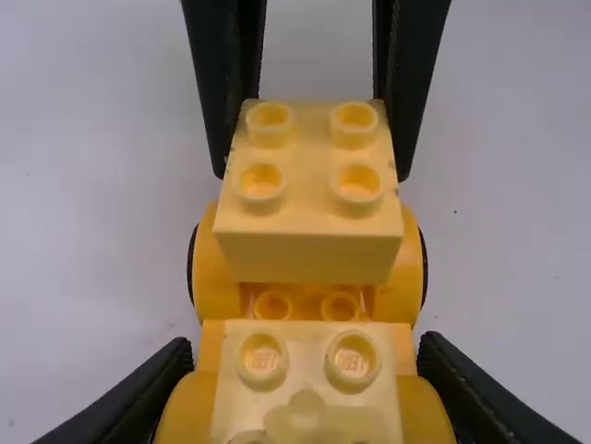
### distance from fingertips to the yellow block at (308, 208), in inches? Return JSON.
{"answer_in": 2}

